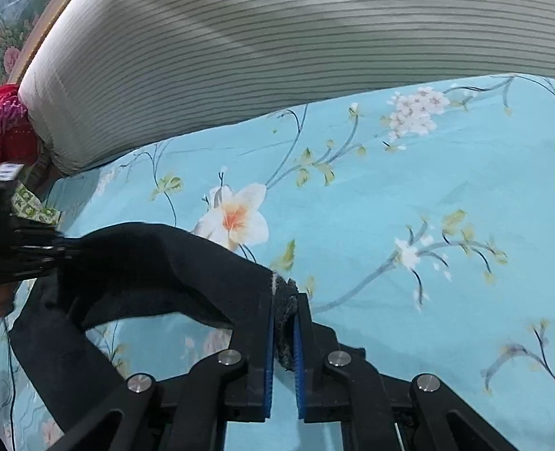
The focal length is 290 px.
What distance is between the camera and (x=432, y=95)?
258mm

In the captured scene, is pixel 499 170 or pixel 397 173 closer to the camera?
pixel 499 170

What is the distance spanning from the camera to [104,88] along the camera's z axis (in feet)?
1.373

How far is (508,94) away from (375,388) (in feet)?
1.036

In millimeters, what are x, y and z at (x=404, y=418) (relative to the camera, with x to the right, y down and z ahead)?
(34, 52, 60)

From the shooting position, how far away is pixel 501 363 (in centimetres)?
13.1

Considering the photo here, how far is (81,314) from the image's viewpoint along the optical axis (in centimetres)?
31.9

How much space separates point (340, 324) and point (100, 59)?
0.519m

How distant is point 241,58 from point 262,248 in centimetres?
24.2

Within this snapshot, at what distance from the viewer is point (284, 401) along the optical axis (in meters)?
0.192

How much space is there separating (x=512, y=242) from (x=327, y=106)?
251 mm

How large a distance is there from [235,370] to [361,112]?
29.9 cm

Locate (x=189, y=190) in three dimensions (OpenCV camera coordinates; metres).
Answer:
(-0.122, -0.049, 0.390)

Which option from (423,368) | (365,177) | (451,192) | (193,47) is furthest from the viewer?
(193,47)

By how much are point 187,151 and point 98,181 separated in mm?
312

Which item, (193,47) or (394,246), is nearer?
(394,246)

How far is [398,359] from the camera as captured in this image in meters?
0.175

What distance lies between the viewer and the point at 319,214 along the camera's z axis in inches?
10.77

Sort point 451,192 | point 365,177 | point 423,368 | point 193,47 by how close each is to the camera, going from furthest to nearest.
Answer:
point 193,47 → point 365,177 → point 451,192 → point 423,368

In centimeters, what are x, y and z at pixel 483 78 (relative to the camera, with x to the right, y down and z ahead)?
(22.7, -16.3, 23.2)

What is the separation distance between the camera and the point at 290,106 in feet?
1.212

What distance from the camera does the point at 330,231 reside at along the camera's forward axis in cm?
25.9

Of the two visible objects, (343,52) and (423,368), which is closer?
(423,368)
